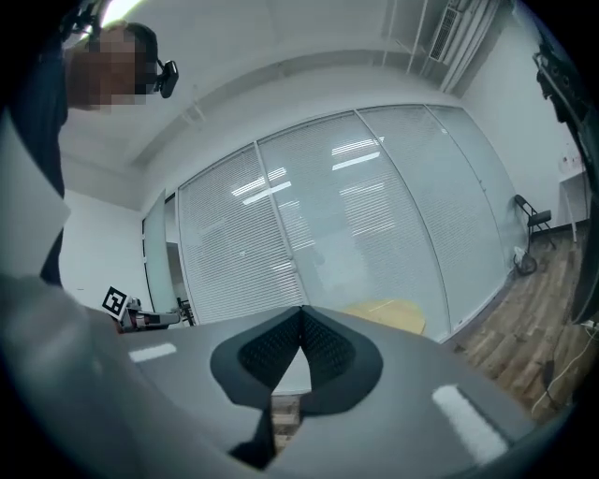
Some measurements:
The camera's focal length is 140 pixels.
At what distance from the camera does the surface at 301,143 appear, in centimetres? 127.0 centimetres.
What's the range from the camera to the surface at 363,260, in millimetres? 992 millimetres.
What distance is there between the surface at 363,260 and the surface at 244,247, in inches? 38.6 inches.
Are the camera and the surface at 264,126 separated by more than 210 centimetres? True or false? False.
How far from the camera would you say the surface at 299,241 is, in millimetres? 1107 millimetres.
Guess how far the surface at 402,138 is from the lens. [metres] 1.077 metres.
